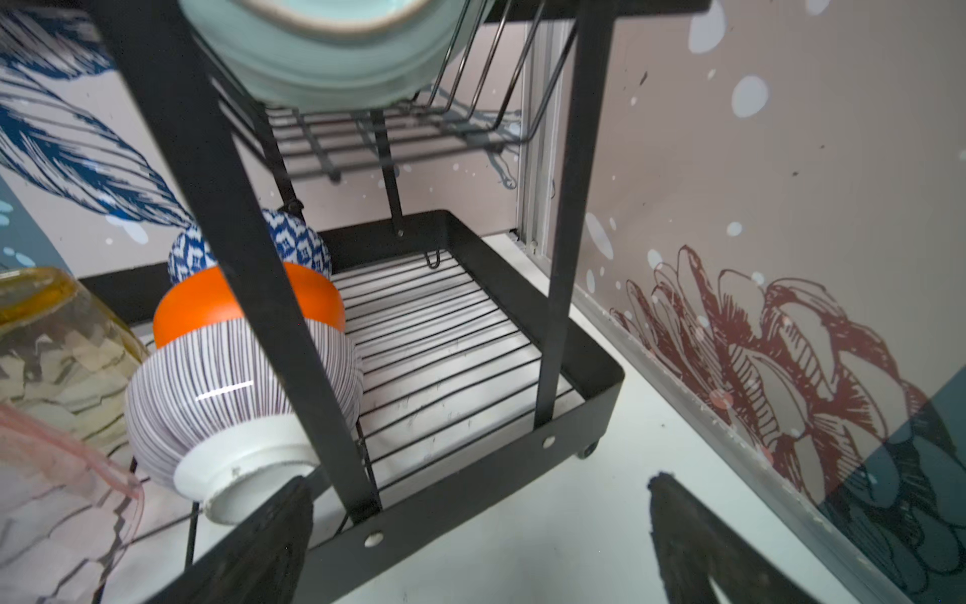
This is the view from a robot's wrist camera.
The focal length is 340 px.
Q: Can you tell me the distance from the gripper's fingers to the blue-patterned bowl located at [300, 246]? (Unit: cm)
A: 25.2 cm
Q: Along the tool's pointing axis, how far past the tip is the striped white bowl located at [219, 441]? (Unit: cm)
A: 4.5 cm
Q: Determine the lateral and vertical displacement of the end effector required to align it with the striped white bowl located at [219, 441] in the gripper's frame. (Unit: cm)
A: Left: 11.4 cm, down: 3.2 cm
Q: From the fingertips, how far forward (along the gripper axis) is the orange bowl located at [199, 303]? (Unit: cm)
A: 10.6 cm
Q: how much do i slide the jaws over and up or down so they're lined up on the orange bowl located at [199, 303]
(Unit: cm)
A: Left: 15.5 cm, up: 0.0 cm
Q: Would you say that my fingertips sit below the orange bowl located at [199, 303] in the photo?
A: Yes
